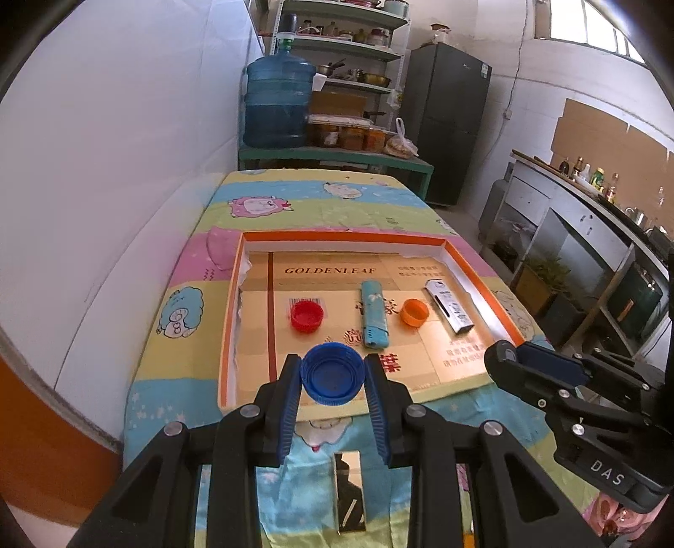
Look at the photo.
Depth estimate for the light-blue lighter at (374, 314), please.
Around 0.252 m.
Estimate how far the cartoon tablecloth at (320, 202) lies from the gold rectangular box at (349, 493) in the physical scene.
approx 0.478 m
Depth estimate for the orange-rimmed cardboard tray at (229, 303), please.
Looks like 0.220 m.
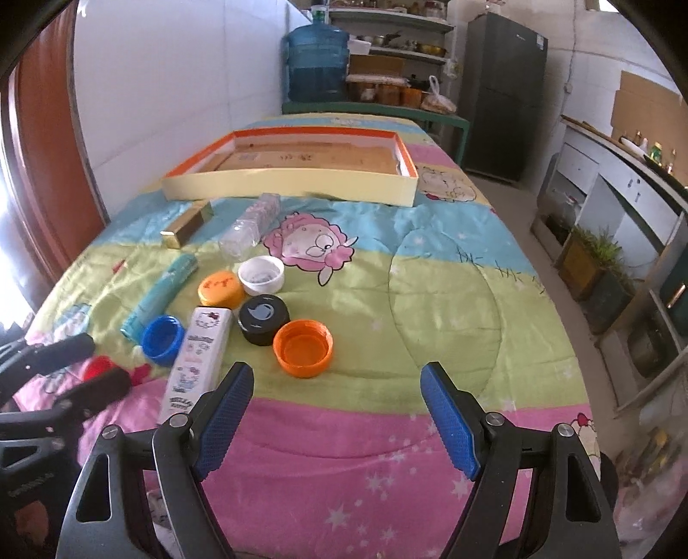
Depth estimate for the dark fridge at (501, 95), please.
Around 1.291 m.
Estimate how far pixel (231, 155) lies from the dark fridge at (501, 95) in the physical scene.
approx 2.120 m
Depth estimate for pixel (482, 358), please.
Looks like 0.141 m.
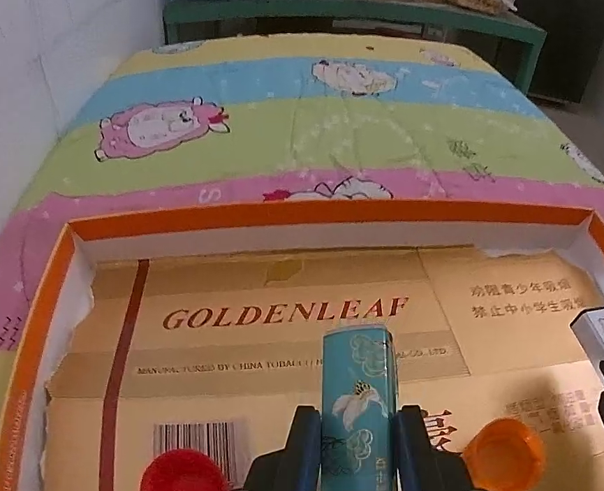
Depth estimate for pixel (308, 351), please.
Around 0.179 m.
Estimate how far the orange-rimmed tray at (338, 213) lies from the red bottle cap at (175, 484) in the physical scene.
approx 0.144 m
Depth estimate for the striped cartoon cloth at (310, 128), please.
Looks like 0.338 m.
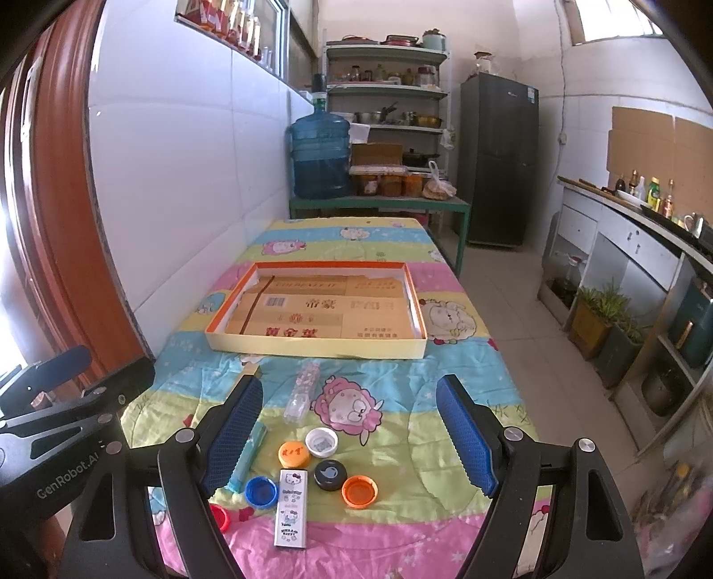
Depth estimate for the cartoon-sheep quilt at (416, 419), please.
Around 0.271 m.
Estimate how far the cartoon-sheep quilt at (416, 419) lies from pixel (232, 349) in the physical scene.
approx 0.256 m
Depth estimate for the teal lighter at (250, 454), please.
Looks like 0.225 m.
